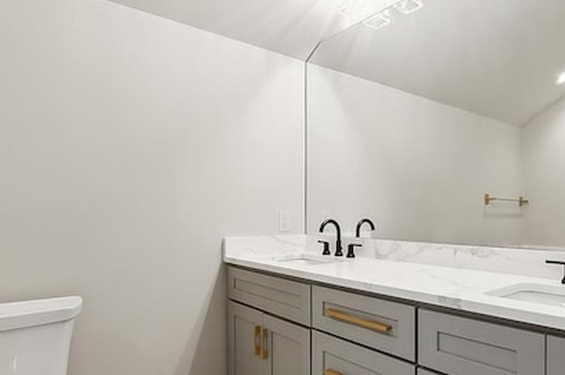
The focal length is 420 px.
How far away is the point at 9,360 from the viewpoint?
1.58 m

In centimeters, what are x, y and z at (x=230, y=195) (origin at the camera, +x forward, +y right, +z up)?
(236, -27, -5)

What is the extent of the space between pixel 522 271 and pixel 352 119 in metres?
1.29

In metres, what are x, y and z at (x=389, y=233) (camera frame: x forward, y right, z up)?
(2.09, 0.56, -0.24)

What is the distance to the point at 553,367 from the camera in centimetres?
87

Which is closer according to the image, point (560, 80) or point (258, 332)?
point (560, 80)

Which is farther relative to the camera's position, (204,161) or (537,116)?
(204,161)

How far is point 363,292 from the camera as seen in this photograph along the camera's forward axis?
54.9 inches

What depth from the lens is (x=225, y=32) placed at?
2368mm

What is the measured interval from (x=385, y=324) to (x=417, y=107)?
45.6 inches

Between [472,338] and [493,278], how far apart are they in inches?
18.4

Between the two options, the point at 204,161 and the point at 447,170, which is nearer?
the point at 447,170

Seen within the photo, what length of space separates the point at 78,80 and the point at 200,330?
1.32 meters

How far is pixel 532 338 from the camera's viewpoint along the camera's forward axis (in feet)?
2.99

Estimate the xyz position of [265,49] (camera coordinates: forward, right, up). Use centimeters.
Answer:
(252, -8, 80)

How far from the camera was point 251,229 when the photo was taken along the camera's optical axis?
7.95 feet

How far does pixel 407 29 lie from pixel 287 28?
0.68 metres

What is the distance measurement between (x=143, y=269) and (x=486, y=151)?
1668 millimetres

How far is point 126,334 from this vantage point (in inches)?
80.3

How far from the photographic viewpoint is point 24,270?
184 cm

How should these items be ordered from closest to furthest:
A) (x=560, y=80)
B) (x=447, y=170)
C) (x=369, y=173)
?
1. (x=560, y=80)
2. (x=447, y=170)
3. (x=369, y=173)

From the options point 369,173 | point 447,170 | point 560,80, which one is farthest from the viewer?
point 369,173

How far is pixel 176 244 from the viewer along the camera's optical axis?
2186 mm
